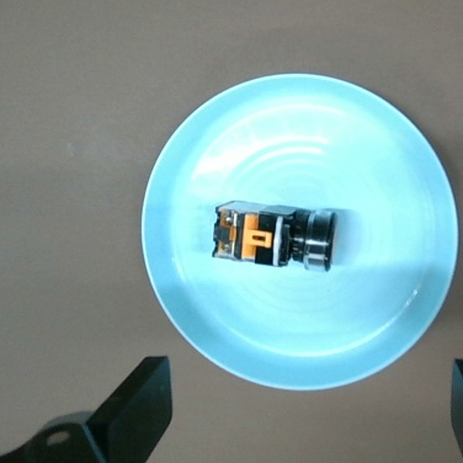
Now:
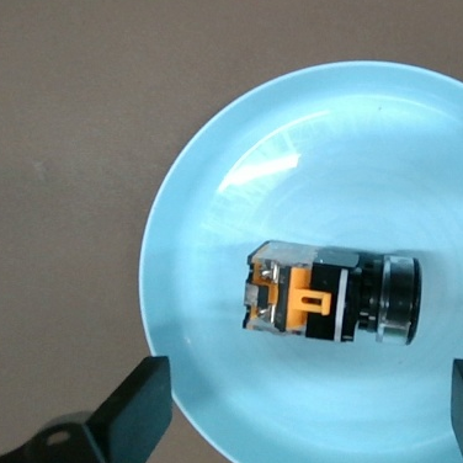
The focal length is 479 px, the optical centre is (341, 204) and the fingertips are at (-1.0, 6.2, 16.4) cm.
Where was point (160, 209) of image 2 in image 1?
[157, 177]
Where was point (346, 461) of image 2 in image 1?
[289, 360]
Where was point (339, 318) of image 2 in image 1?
[276, 249]
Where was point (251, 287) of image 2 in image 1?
[218, 229]
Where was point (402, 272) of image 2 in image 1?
[321, 220]
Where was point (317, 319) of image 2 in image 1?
[262, 250]
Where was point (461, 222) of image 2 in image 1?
[372, 190]
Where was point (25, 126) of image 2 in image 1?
[60, 116]
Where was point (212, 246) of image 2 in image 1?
[194, 205]
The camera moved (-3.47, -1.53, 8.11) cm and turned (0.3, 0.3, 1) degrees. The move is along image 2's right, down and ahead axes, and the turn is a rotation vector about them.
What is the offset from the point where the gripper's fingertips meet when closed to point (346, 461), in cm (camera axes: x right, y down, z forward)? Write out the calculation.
Same point in image 1: (289, 360)
Lens distortion: small
Corrected for the turn = (289, 360) rotated by (-0.3, -0.3, -1) degrees = (289, 364)
Parallax in y = 364 − 461 = -97 px
Pixels from centre = 364 − 204 = 160 px
Depth = (focal length × move down − pixels from centre × move ahead) ÷ parallax = (479 × (-1.53) − 160 × 8.11) ÷ (-97) = (-732.87 − 1297.6) ÷ (-97) = -2030.47 ÷ (-97) = 20.9 cm
Right of the camera = (x − centre x) × depth ÷ focal length = (346 − 341) × 20.9 ÷ 479 = 0.2 cm
Down from the camera = (y − centre y) × depth ÷ focal length = (461 − 204) × 20.9 ÷ 479 = 11.2 cm
From the fingertips = (right, down, depth) − fingertips = (0.2, 11.2, 20.9) − (-1.0, 6.2, 16.4) = (1.2, 5.0, 4.5) cm
If I closed now, would that point be between the fingertips? no
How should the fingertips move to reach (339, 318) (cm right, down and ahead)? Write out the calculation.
Same point in image 1: (276, 249)
Lens distortion: small
Corrected for the turn = (276, 249) rotated by (-0.3, -0.3, -1) degrees = (274, 253)
Parallax in x = 274 − 339 = -65 px
Pixels from centre = 274 − 341 = -67 px
Depth = (focal length × move right − pixels from centre × move ahead) ÷ parallax = (479 × (-3.47) − (-67) × 8.11) ÷ (-65) = (-1662.13 − (-543.37)) ÷ (-65) = -1118.76 ÷ (-65) = 17.2 cm
Right of the camera = (x − centre x) × depth ÷ focal length = (339 − 341) × 17.2 ÷ 479 = -0.1 cm
Down from the camera = (y − centre y) × depth ÷ focal length = (318 − 204) × 17.2 ÷ 479 = 4.1 cm
From the fingertips = (right, down, depth) − fingertips = (-0.1, 4.1, 17.2) − (-1.0, 6.2, 16.4) = (0.9, -2.1, 0.8) cm
If I closed now, would that point be between the fingertips? no
